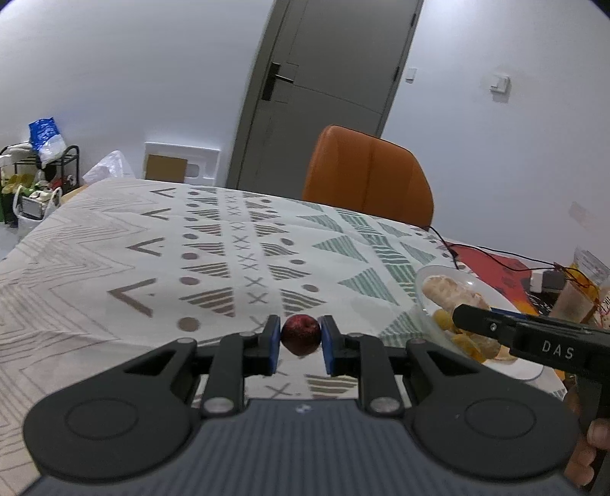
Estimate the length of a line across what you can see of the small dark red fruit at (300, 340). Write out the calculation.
Actual size ≈ 2.1 cm
Opposite edges: (300, 314), (300, 356)
Size in the image = 356 − 314 = 42 px
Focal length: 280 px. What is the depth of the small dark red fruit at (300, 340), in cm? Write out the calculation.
Distance from the camera = focal length × actual size ÷ size in the image = 280 × 2.1 ÷ 42 = 14.0 cm
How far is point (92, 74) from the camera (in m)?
1.06
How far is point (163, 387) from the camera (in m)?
0.06
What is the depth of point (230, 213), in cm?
41.1
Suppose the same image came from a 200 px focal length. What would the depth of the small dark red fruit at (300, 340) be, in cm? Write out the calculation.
Distance from the camera = focal length × actual size ÷ size in the image = 200 × 2.1 ÷ 42 = 10.0 cm
